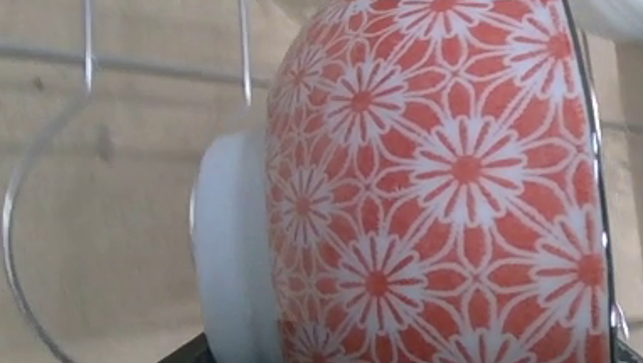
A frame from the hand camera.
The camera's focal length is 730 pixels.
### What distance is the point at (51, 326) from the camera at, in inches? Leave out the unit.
8.1

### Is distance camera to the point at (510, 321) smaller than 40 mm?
No

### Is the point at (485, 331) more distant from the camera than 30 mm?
Yes

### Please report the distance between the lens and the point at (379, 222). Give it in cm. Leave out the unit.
8.9

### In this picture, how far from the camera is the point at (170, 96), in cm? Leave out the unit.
23.4

